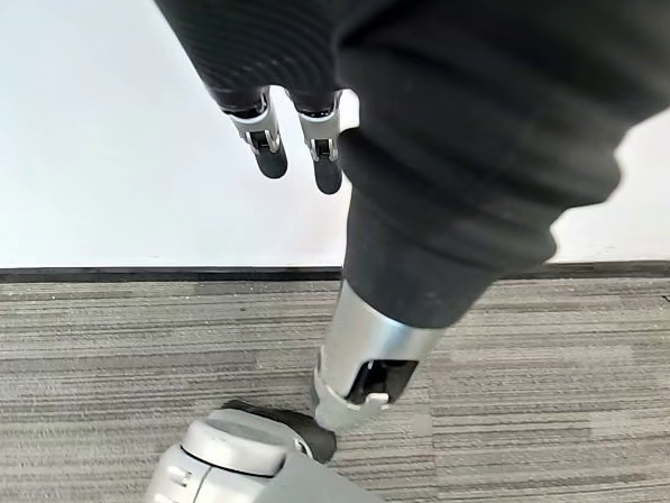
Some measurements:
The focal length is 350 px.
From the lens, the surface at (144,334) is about 56.1 cm away.
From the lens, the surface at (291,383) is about 53.6 cm away.
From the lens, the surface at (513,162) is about 5.3 cm away.
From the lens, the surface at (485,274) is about 7.0 cm away.
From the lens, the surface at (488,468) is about 49.9 cm away.
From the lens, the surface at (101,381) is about 53.5 cm away.
